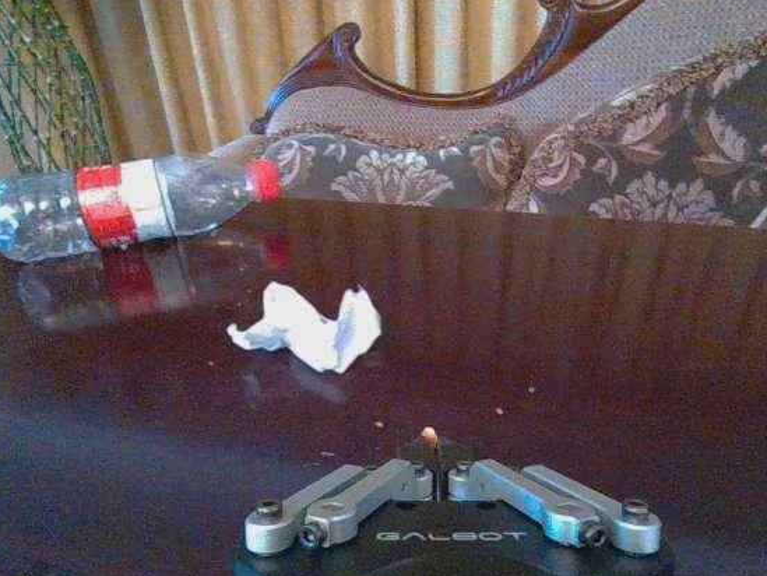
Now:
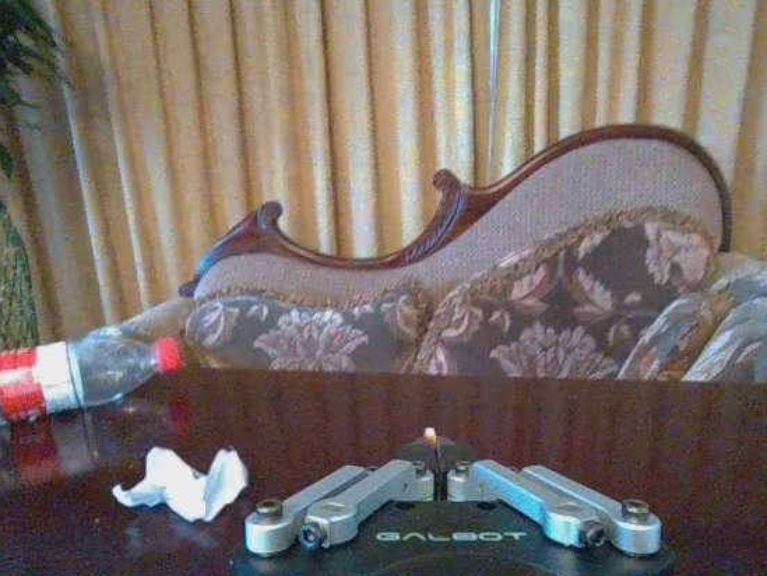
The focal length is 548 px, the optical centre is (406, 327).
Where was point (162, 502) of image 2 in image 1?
[284, 347]
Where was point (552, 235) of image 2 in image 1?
[681, 66]
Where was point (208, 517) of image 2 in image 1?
[340, 369]
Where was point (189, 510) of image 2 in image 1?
[317, 359]
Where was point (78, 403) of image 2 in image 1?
[171, 231]
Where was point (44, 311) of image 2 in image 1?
[115, 147]
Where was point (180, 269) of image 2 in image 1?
[250, 103]
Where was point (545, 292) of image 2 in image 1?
[663, 137]
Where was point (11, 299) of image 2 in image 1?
[84, 133]
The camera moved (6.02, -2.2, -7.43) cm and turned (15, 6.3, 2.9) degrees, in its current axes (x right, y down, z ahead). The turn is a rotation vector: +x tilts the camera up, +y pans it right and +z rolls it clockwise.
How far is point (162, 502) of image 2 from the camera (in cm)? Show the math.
Same point in image 1: (284, 347)
Lens distortion: small
Corrected for the turn = (284, 347) rotated by (-15, -6.3, -2.9) degrees = (216, 507)
Shift in x = 216 − 162 = 54 px
Pixels from centre = 216 − 406 = -190 px
Depth = (focal length × move right − pixels from centre × move ahead) / shift = (548 × 6.02 − (-190) × (-7.43)) / 54 = (3298.96 − 1411.7) / 54 = 1887.26 / 54 = 34.9 cm
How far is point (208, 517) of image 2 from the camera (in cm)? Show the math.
Same point in image 1: (340, 369)
Lens distortion: small
Corrected for the turn = (340, 369) rotated by (-15, -6.3, -2.9) degrees = (278, 528)
Shift in x = 278 − 208 = 70 px
Pixels from centre = 278 − 406 = -128 px
Depth = (focal length × move right − pixels from centre × move ahead) / shift = (548 × 6.02 − (-128) × (-7.43)) / 70 = (3298.96 − 951.04) / 70 = 2347.92 / 70 = 33.5 cm
